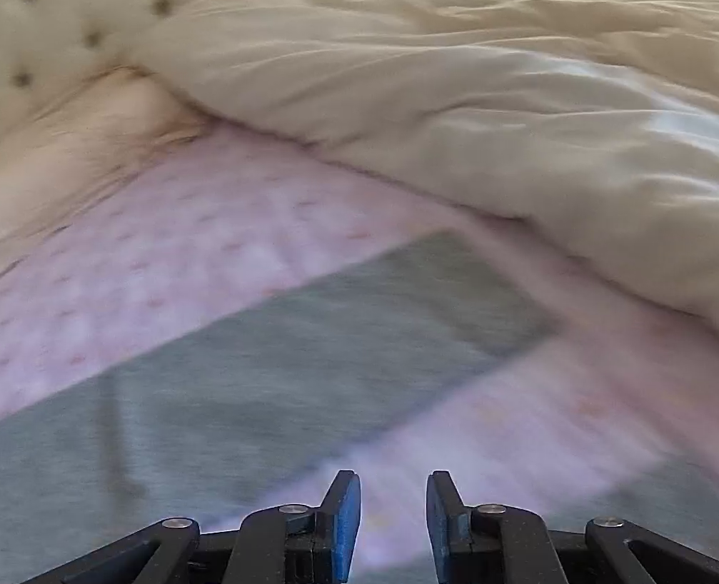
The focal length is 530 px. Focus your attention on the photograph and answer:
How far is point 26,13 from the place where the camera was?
78.3 centimetres

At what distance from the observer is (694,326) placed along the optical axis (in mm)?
275

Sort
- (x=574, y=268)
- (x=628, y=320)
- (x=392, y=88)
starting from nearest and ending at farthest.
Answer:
(x=628, y=320), (x=574, y=268), (x=392, y=88)

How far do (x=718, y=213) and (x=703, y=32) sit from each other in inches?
12.75

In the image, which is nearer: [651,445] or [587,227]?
[651,445]

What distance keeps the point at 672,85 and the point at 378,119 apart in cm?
27.5

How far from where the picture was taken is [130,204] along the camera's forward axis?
613 millimetres

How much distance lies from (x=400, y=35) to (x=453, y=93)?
23.6cm

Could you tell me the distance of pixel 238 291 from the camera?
1.339 feet

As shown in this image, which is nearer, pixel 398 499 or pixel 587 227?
pixel 398 499

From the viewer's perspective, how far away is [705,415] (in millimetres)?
232

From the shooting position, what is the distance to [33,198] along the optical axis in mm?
650

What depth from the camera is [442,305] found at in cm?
34.5

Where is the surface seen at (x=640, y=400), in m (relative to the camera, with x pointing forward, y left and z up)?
(0.252, -0.149, -0.055)

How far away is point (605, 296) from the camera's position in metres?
0.314

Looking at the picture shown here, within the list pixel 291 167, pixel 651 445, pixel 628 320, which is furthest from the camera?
pixel 291 167

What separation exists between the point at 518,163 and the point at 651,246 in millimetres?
119

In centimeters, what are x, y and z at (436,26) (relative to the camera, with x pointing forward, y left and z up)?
(62.2, -9.2, 34.5)

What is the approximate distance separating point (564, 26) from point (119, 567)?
654mm

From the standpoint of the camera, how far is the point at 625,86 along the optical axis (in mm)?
350

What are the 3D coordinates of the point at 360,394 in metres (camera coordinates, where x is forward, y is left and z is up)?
(0.302, 0.000, -0.058)

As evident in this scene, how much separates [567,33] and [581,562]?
613 mm

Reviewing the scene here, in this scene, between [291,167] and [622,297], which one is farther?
[291,167]
